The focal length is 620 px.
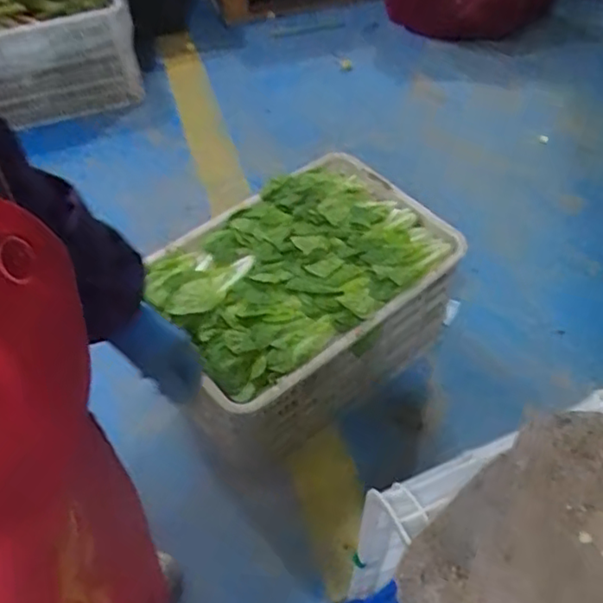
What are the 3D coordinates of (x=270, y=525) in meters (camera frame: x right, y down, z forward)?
(-0.061, 0.444, 1.218)

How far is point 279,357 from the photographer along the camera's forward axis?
106.9cm

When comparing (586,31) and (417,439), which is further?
(586,31)

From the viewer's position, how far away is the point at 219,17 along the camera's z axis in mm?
2024

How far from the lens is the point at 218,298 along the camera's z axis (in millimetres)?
1141

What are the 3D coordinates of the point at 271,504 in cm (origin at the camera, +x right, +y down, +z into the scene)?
(-6.0, 41.0, 124.1)

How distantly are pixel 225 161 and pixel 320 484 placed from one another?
91.4 cm

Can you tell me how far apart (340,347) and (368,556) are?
1.202 feet

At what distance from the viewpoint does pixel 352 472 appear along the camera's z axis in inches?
50.36

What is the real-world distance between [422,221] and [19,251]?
1.084 m

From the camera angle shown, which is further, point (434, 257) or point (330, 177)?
point (330, 177)

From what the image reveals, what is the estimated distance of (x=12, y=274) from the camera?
0.790 ft

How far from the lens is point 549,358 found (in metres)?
1.459

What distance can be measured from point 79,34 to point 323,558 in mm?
1481

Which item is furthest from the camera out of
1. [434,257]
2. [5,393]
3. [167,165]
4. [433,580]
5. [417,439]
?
[167,165]

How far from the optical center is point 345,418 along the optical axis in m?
1.377

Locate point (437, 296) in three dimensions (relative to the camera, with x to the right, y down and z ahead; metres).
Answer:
(0.283, -0.010, 1.278)

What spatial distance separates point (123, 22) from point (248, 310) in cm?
103.0

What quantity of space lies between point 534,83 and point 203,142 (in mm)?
969

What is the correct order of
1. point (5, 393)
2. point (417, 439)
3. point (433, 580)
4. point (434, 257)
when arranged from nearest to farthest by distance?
point (5, 393) < point (433, 580) < point (434, 257) < point (417, 439)

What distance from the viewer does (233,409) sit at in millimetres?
1030

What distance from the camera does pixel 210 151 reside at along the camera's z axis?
1733 mm

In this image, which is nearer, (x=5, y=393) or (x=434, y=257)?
(x=5, y=393)
